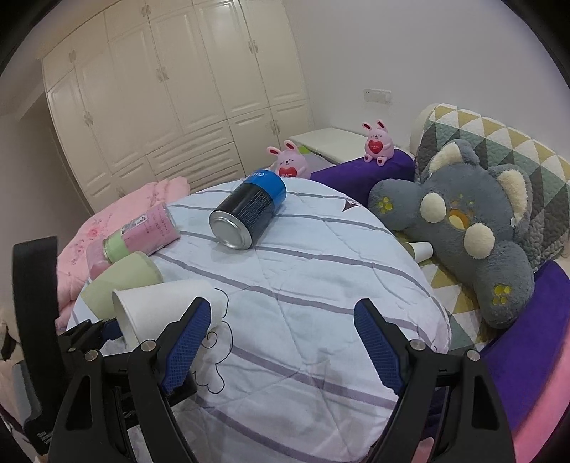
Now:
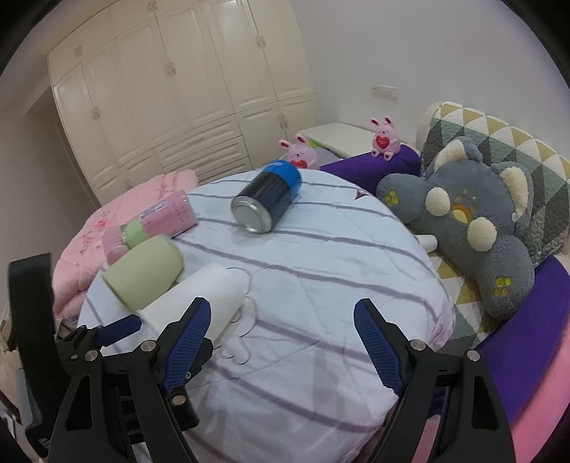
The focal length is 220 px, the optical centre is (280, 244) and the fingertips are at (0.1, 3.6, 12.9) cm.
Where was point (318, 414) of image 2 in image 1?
[293, 450]
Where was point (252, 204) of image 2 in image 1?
[229, 220]
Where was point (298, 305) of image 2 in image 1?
[276, 332]
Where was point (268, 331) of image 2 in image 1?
[243, 360]
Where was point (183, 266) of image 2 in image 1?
[162, 284]
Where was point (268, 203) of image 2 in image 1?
[248, 217]
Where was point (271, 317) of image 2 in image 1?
[247, 344]
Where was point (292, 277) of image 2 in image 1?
[271, 300]
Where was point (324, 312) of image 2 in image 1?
[303, 341]
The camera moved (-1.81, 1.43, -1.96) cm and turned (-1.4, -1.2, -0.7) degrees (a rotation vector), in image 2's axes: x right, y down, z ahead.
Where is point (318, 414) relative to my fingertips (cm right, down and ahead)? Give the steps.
In image 1: (293, 450)
Lens distortion: too large to triangulate
Depth ≈ 12.4 cm
Right of the camera ≈ 2.8 cm
Down from the camera ≈ 12.5 cm
Offset = (right, down, depth) - fingertips = (2.8, 12.5, 12.4) - (0.1, 3.6, 12.9) = (2.7, 8.9, -0.5) cm
If I closed now, would that point be between the fingertips? no
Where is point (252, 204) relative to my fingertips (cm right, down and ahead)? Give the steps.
In image 1: (229, 220)
Lens distortion: small
Without the rotation = (229, 220) rotated by (1.4, 1.2, 0.7) degrees = (234, 214)
Disparity in x = 234 - 252 = -18 px
Pixels from centre = 234 - 280 = -46 px
Depth = (focal length * move right - pixels from centre * move ahead) / disparity = (220 * (-1.81) - (-46) * (-1.96)) / (-18) = (-398.2 - 90.16) / (-18) = -488.36 / (-18) = 27.1 cm
Right of the camera = (x - centre x) * depth / focal length = (252 - 280) * 27.1 / 220 = -3.4 cm
Down from the camera = (y - centre y) * depth / focal length = (204 - 244) * 27.1 / 220 = -4.9 cm
Offset = (right, down, depth) - fingertips = (-3.4, -4.9, 27.1) - (0.1, 3.6, 12.9) = (-3.5, -8.5, 14.2) cm
If I closed now, would that point be between the fingertips? no
